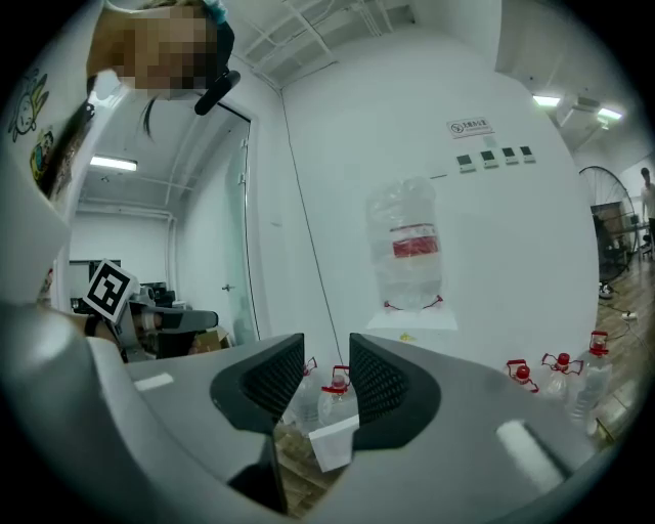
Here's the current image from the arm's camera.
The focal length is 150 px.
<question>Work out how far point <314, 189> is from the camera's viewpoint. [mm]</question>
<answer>955 mm</answer>
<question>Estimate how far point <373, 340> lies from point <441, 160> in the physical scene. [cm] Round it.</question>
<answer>91 cm</answer>
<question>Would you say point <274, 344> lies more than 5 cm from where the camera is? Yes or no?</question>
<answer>Yes</answer>
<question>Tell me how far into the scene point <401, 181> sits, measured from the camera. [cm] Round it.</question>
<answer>44 cm</answer>
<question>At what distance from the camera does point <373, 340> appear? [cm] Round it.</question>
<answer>9 cm</answer>
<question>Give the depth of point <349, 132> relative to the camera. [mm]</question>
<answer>830 mm</answer>
